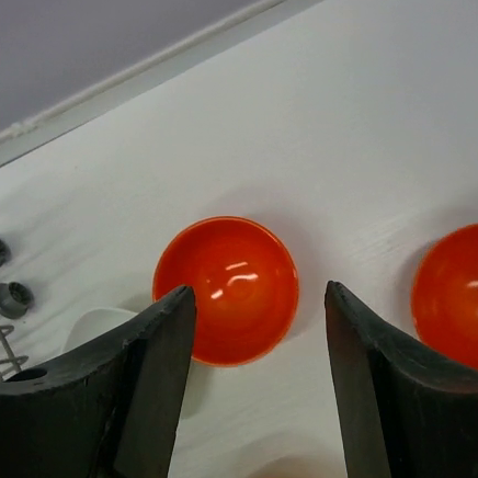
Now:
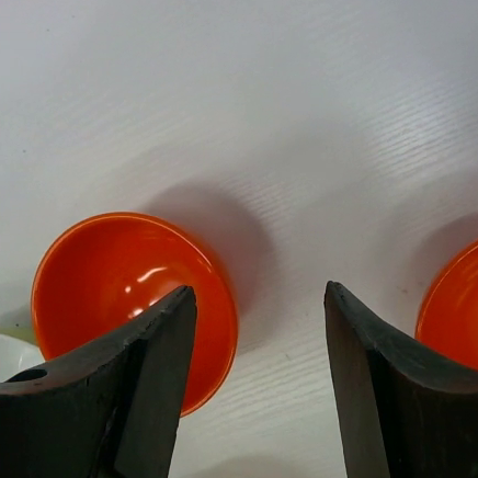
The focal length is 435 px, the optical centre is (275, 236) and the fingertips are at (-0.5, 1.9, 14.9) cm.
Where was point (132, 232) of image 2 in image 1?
[229, 232]
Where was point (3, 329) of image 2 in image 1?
[125, 306]
